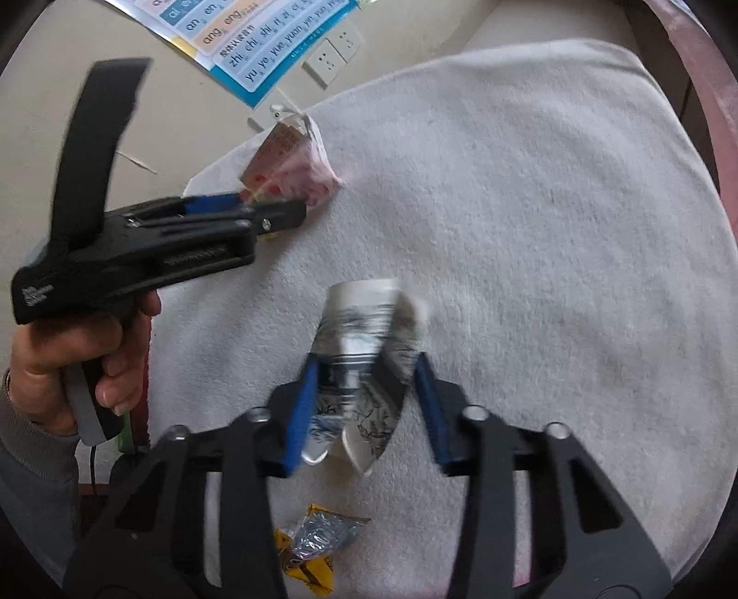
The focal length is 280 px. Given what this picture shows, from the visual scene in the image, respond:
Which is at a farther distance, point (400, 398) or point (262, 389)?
point (262, 389)

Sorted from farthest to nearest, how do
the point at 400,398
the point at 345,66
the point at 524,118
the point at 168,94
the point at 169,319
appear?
1. the point at 345,66
2. the point at 168,94
3. the point at 169,319
4. the point at 524,118
5. the point at 400,398

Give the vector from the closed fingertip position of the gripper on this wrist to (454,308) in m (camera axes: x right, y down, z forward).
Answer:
(0.041, -0.027, 0.002)

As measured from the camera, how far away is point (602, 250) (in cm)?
10.1

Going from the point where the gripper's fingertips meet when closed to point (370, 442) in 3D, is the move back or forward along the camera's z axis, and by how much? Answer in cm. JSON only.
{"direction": "back", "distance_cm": 2.4}

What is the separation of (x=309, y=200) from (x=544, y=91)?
0.179m

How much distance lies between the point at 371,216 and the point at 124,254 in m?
0.132

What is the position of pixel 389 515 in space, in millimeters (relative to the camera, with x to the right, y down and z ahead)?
(12, 121, 115)

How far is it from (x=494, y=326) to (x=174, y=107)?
0.537 meters

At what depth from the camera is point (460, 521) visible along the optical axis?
0.325 feet

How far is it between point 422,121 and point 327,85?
0.510 m

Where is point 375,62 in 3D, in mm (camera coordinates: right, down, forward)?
(23, -590, 565)

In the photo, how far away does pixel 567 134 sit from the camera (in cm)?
11.8

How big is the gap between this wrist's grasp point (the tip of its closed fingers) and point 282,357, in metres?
0.069

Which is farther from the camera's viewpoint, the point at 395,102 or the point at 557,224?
the point at 395,102

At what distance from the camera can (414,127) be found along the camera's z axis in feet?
0.552

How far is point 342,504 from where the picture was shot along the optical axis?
0.129m

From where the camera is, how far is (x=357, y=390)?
0.106 metres

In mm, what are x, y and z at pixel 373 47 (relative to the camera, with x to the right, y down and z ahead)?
(17, -622, 530)

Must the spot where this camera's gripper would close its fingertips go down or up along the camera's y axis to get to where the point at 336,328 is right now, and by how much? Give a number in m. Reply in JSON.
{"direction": "up", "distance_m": 0.021}

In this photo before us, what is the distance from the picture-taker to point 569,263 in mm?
109

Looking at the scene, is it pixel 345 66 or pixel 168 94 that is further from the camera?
pixel 345 66

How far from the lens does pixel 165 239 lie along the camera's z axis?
8.9 centimetres

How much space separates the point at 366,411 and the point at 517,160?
0.150 metres

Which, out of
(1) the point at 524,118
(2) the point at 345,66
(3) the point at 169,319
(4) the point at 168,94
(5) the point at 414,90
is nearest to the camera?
(1) the point at 524,118

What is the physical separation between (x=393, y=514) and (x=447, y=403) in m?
0.089

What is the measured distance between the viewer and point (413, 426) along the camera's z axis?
0.410 feet
